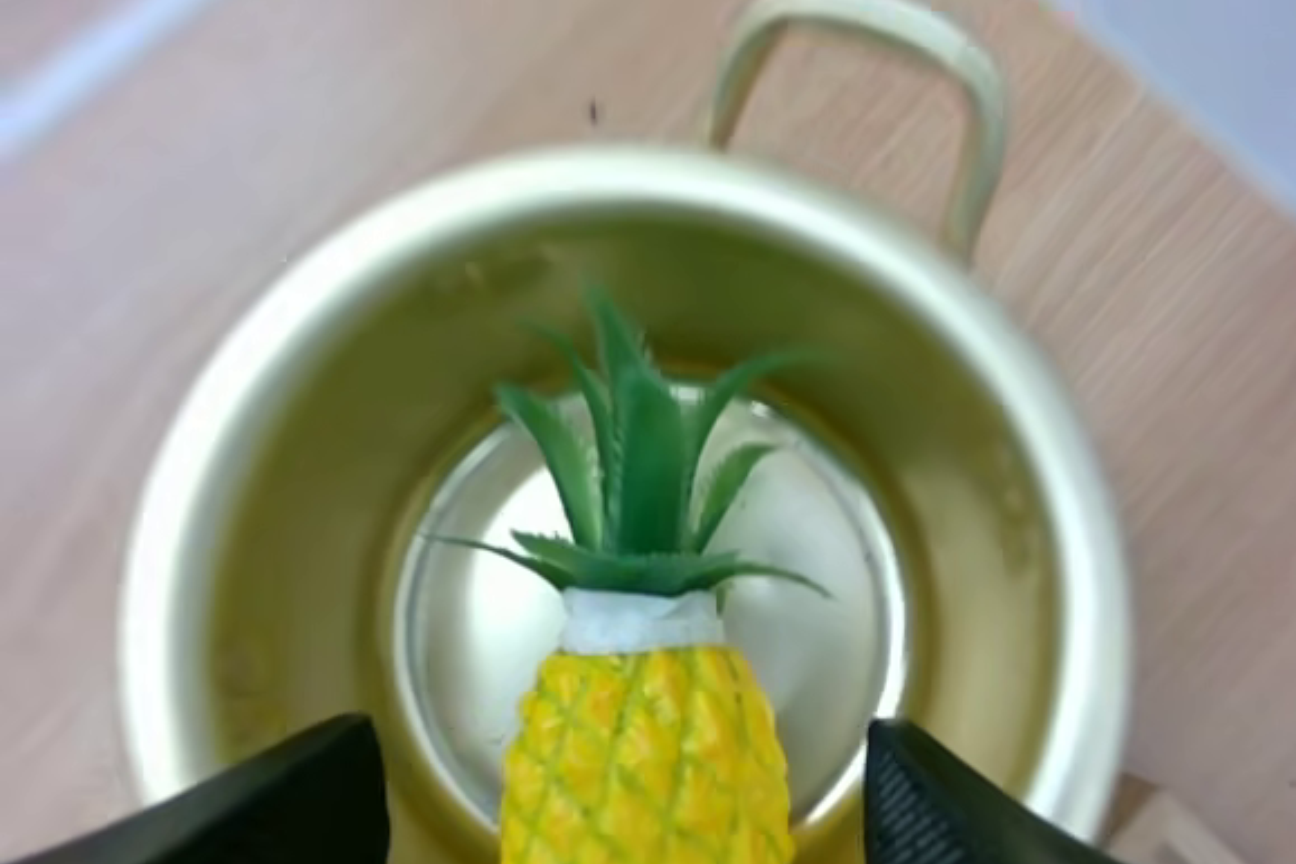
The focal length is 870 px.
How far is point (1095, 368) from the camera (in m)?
0.227
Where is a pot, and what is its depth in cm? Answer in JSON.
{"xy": [936, 491], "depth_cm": 18.2}
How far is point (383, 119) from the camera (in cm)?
23.1
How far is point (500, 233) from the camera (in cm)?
15.5
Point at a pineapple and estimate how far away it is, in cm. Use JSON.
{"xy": [643, 831], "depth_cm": 15.2}
